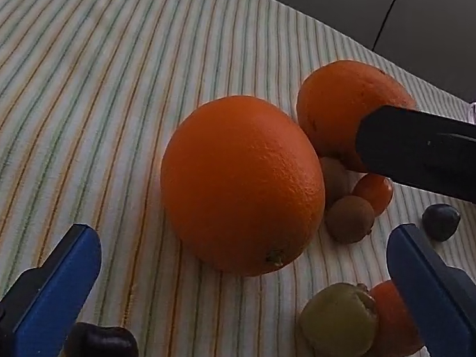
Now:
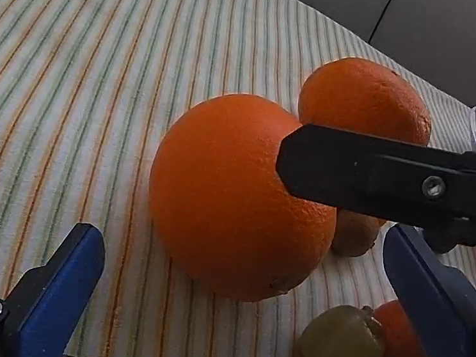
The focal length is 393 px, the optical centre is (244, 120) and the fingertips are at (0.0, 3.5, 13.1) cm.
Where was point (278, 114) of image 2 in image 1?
[276, 114]
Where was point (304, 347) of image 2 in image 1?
[304, 322]
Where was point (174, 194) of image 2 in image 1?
[182, 186]
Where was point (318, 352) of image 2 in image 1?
[317, 326]
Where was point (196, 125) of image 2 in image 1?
[199, 125]
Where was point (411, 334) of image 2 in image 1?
[405, 312]
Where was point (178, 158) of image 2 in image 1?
[184, 155]
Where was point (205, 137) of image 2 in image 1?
[208, 136]
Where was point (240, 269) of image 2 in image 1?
[240, 250]
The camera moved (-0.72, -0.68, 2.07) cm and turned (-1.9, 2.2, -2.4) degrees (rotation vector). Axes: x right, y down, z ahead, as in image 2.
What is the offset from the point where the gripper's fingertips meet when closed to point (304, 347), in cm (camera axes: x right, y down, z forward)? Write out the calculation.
In image 1: (304, 322)
Lens distortion: too large to triangulate
Estimated depth ≈ 13.1 cm
Right of the camera ≈ 2.3 cm
Down from the camera ≈ 8.7 cm
Offset = (right, down, depth) - fingertips = (2.3, 8.7, 13.1) - (0.0, 3.5, 13.1) = (2.3, 5.2, 0.0) cm
Between the fingers? no
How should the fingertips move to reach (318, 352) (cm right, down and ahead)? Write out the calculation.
In image 1: (317, 326)
Lens distortion: too large to triangulate
Estimated depth ≈ 12.4 cm
Right of the camera ≈ 2.7 cm
Down from the camera ≈ 8.5 cm
Offset = (right, down, depth) - fingertips = (2.7, 8.5, 12.4) - (0.0, 3.5, 13.1) = (2.7, 5.0, -0.7) cm
Between the fingers? no
